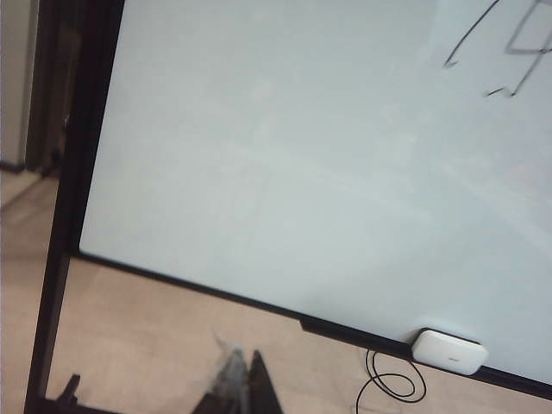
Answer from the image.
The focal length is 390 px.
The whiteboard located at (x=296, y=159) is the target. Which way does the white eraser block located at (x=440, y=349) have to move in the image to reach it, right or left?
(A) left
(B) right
A
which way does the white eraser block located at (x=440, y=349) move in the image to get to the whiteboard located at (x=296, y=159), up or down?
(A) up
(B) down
A
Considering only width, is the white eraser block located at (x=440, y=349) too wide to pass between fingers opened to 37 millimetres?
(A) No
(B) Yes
B
